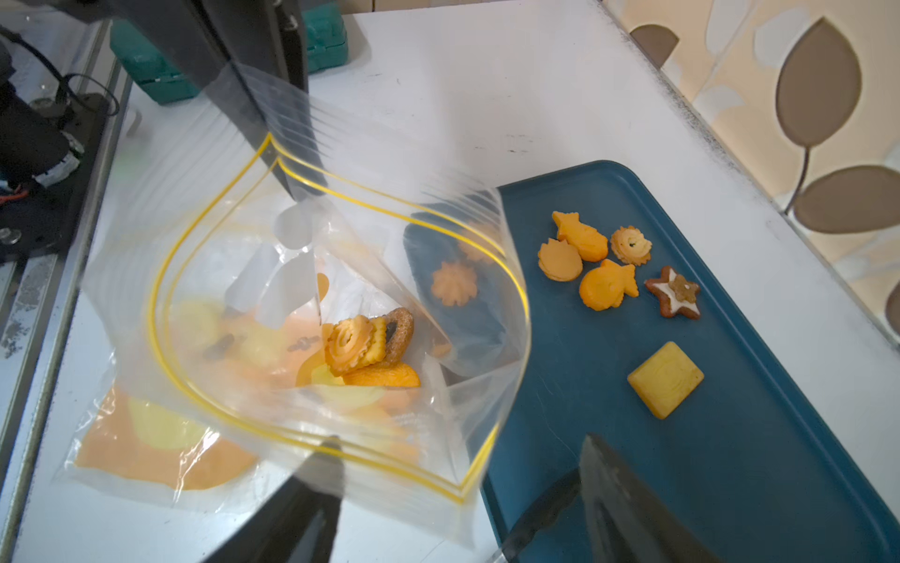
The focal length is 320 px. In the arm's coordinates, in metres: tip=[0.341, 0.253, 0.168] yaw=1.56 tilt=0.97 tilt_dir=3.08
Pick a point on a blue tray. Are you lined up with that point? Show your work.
Blue tray: at (730, 463)
Where the gripper would land if it went straight down: (440, 458)
Offset right in the picture ~ 0.220 m
Offset up in the picture ~ -0.002 m
Picture right, in the arm's axes = (cos(yaw), sin(yaw)) = (cos(1.56), sin(1.56)) = (0.011, 1.000)
Picture up, in the arm's axes = (-sin(yaw), cos(yaw)) = (-1.000, 0.011)
Move = offset right * picture right + offset up * picture up = 0.220 * (0.011, 1.000) + (-0.002) * (-1.000, 0.011) = (0.004, 0.220) m
Target = tip + move = (0.341, 0.253) + (0.004, 0.220) = (0.345, 0.473) m
Length of the move = sqrt(0.004**2 + 0.220**2) = 0.220 m
Lined up (within 0.02 m)? 0.220 >= 0.02, so no
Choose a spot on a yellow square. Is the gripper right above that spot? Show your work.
Yellow square: at (664, 379)
Where the gripper would land if it went straight down: (440, 458)
Offset right in the picture ~ 0.176 m
Offset up in the picture ~ 0.053 m
Picture right, in the arm's axes = (cos(yaw), sin(yaw)) = (cos(1.56), sin(1.56)) = (0.011, 1.000)
Picture up, in the arm's axes = (-sin(yaw), cos(yaw)) = (-1.000, 0.011)
Move = offset right * picture right + offset up * picture up = 0.176 * (0.011, 1.000) + 0.053 * (-1.000, 0.011) = (-0.051, 0.177) m
Target = tip + move = (0.341, 0.253) + (-0.051, 0.177) = (0.290, 0.430) m
Length of the move = sqrt((-0.051)**2 + 0.177**2) = 0.184 m
Lined up (within 0.02 m)? 0.184 >= 0.02, so no
